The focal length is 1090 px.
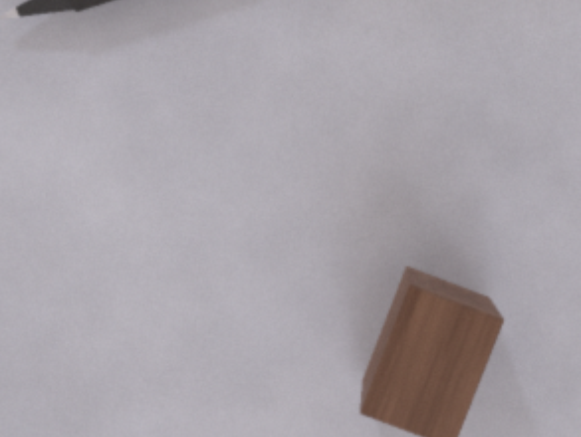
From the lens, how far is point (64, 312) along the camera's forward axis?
0.285 m

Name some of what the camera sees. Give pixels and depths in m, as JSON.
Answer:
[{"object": "block", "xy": [429, 356], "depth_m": 0.242}]

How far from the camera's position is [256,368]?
0.926ft

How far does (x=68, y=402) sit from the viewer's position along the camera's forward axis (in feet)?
0.942

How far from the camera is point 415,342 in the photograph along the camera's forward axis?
242 mm

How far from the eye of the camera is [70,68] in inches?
11.04

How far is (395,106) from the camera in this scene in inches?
10.79

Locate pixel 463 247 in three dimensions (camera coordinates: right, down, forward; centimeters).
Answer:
(4.4, 0.7, 27.5)

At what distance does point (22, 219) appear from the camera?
0.933ft

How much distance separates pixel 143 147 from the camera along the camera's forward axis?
11.04 inches
